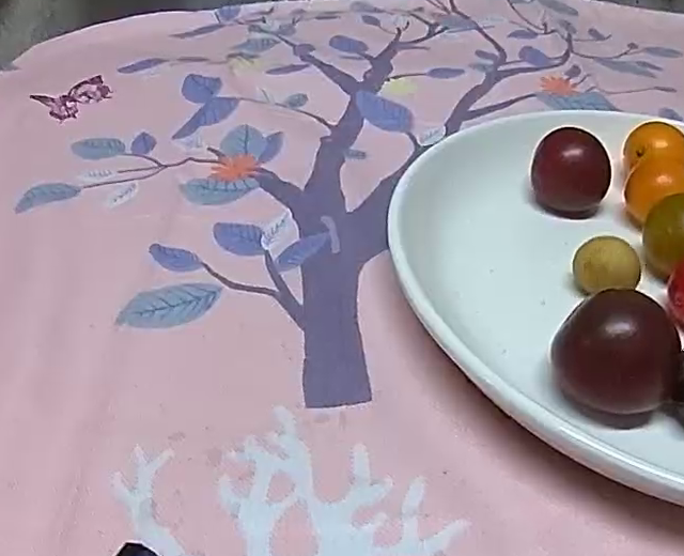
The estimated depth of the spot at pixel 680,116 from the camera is 0.40 m.
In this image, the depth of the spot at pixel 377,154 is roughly 0.36 m.
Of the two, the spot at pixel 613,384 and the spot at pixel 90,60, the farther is the spot at pixel 90,60.
